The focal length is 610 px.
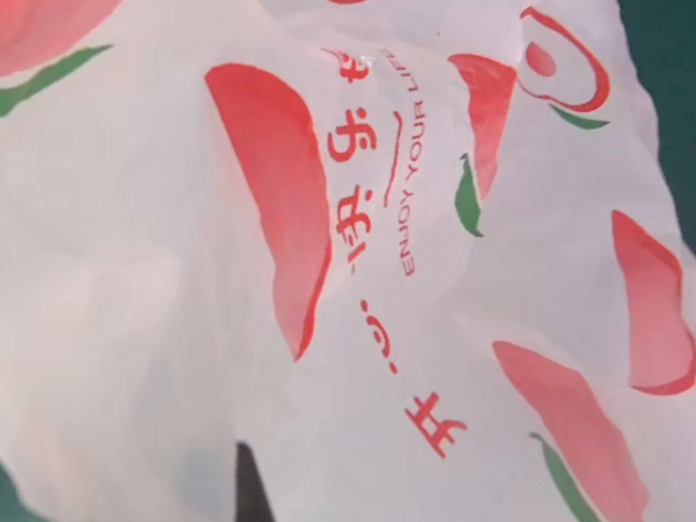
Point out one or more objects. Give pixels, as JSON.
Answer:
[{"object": "plastic bag", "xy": [71, 189]}]

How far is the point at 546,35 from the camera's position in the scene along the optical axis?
0.786ft

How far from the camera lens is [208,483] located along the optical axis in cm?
8.8

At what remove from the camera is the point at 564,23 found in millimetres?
244

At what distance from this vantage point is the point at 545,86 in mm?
247

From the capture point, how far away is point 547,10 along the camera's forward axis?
0.785ft

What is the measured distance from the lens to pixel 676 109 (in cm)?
34.6
